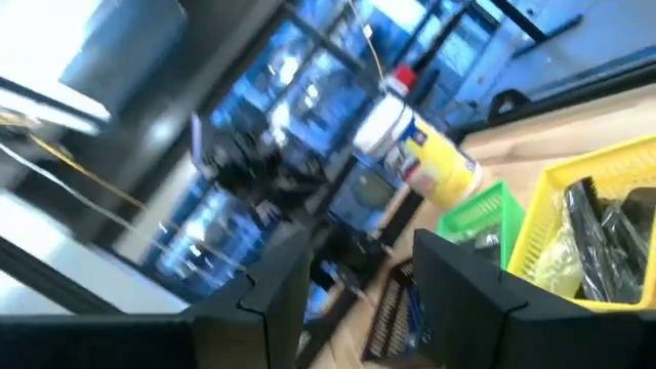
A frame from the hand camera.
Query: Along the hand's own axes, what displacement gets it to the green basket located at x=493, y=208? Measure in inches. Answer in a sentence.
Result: In the end effector's own frame, reaching the green basket located at x=493, y=208 takes a move of 7.7 in right, 4.8 in down and 11.6 in forward.
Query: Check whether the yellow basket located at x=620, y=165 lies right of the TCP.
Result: yes
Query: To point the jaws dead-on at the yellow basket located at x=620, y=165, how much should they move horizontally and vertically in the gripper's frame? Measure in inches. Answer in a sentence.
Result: To line the gripper up with the yellow basket located at x=620, y=165 in its own frame, it should move 9.5 in right and 1.2 in down.
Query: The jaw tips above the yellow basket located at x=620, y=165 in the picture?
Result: No.
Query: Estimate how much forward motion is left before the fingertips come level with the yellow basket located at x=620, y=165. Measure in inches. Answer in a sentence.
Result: Along the tool axis, the yellow basket located at x=620, y=165 sits beyond the tool tip by 7.2 in.
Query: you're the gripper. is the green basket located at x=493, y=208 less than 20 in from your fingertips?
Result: yes
